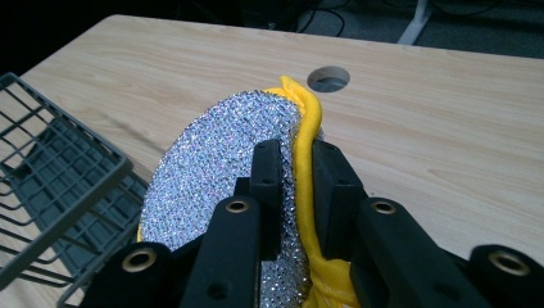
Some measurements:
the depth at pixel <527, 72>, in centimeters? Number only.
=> 27.3
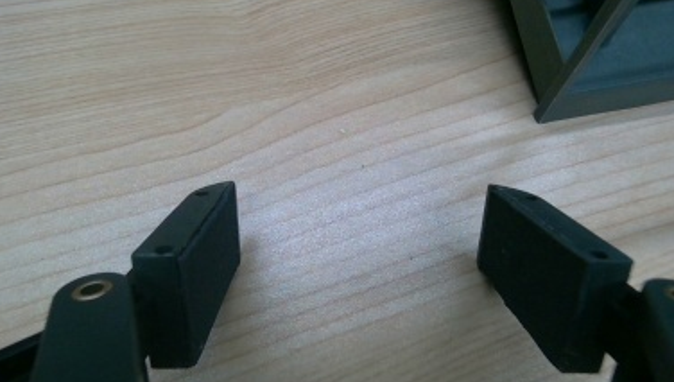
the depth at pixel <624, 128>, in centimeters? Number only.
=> 13.8
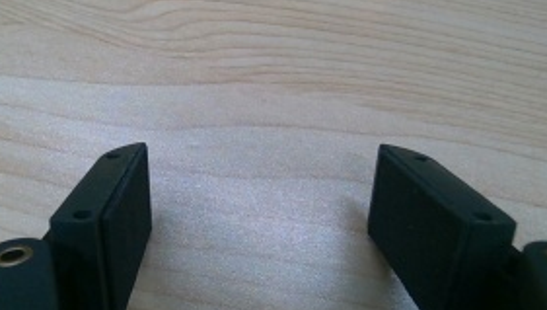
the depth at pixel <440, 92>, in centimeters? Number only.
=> 13.9
